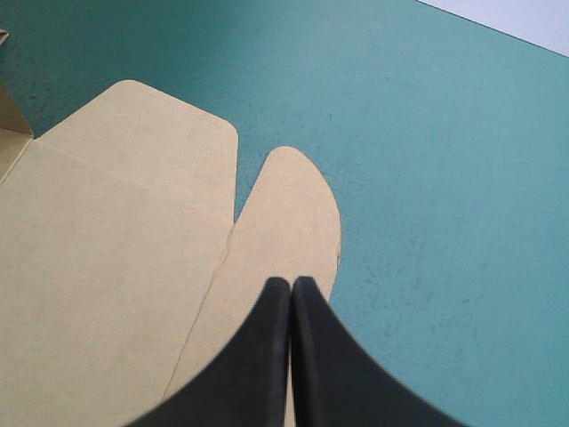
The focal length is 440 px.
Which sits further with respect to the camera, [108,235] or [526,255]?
[526,255]

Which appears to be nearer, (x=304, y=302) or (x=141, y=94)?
(x=304, y=302)

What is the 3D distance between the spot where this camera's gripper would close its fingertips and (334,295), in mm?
266

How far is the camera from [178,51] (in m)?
0.46

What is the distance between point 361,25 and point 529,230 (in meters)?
0.29

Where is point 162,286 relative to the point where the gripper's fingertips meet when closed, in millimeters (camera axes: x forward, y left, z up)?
(234, 100, -44)

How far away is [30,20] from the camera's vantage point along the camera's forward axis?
44.4 centimetres

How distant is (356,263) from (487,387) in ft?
0.48

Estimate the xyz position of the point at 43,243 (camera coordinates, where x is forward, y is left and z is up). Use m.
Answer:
(0.353, 0.192, -0.040)

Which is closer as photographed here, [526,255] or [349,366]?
[349,366]

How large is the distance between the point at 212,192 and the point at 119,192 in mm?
80

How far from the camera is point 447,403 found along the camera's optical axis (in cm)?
35.7

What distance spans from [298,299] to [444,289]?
1.092ft

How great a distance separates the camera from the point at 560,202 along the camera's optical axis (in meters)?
0.46

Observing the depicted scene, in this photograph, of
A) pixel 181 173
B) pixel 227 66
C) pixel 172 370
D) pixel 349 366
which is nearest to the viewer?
pixel 349 366

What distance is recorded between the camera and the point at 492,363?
1.239 ft

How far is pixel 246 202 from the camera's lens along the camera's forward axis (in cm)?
40.3

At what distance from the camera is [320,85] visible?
474 millimetres

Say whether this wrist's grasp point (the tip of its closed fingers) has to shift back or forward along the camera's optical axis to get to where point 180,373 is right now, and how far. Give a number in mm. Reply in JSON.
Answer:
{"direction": "forward", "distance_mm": 211}

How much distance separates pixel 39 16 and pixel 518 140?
521mm

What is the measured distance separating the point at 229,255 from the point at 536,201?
32.0cm

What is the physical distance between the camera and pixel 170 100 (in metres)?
0.43

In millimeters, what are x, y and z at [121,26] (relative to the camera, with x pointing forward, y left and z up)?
(461, 169, 173)

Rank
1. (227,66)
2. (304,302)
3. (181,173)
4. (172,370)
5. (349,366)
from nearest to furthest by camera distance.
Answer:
(349,366), (304,302), (172,370), (181,173), (227,66)

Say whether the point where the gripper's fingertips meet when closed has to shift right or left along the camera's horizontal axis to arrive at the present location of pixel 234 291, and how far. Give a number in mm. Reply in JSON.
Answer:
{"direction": "left", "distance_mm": 43}

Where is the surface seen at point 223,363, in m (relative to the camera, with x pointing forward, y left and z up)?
(0.078, 0.011, -0.030)

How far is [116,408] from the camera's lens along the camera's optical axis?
0.31 meters
